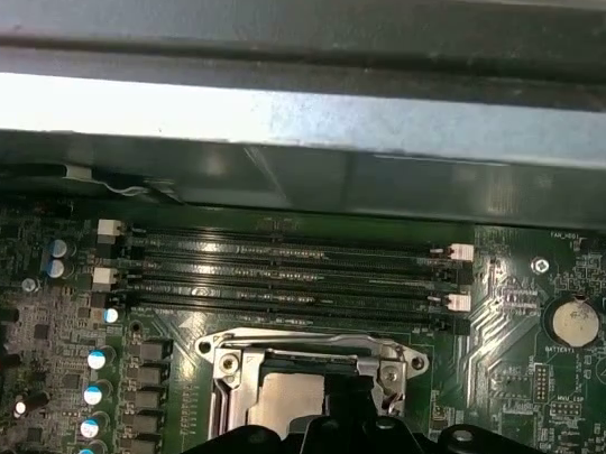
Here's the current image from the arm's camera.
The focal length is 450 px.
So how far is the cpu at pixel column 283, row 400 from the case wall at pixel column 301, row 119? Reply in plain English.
The 3D distance between the cpu at pixel column 283, row 400 and the case wall at pixel column 301, row 119 comes to 16.1 centimetres.
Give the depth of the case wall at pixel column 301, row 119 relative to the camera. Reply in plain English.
The case wall at pixel column 301, row 119 lies at roughly 5.2 centimetres from the camera.
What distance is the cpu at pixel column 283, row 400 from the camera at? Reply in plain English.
The depth at the cpu at pixel column 283, row 400 is 18.8 centimetres.
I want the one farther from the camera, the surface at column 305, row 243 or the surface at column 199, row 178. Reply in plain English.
In this photo, of the surface at column 305, row 243 and the surface at column 199, row 178, the more distant one is the surface at column 305, row 243.
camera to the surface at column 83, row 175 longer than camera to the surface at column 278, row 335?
No.
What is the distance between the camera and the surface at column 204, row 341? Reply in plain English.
The z-distance from the camera to the surface at column 204, row 341 is 19.8 centimetres.
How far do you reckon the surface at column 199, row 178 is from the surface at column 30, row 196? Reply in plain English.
A string stretched from the surface at column 199, row 178 to the surface at column 30, row 196 would measure 10.0 centimetres.
